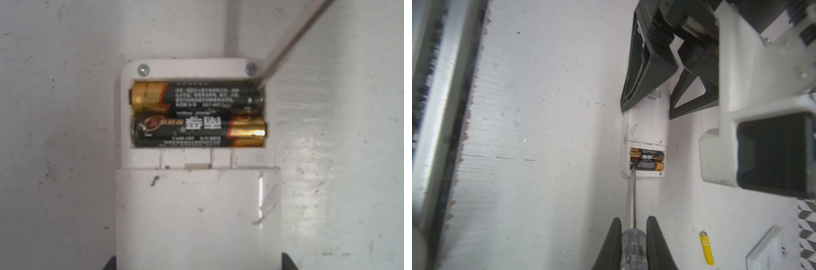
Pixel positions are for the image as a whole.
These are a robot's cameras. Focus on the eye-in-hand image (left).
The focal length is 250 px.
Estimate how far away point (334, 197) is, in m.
0.097
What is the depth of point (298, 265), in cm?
9.8
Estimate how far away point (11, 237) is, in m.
0.100
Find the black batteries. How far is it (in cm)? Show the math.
Location: (197, 113)
Edges: (197, 80), (197, 147)
Apparent size = 147 - 80 = 67 px
Actual size ≈ 2.1 cm
Depth = focal length · actual size / apparent size = 250 · 2.1 / 67 = 7.8 cm
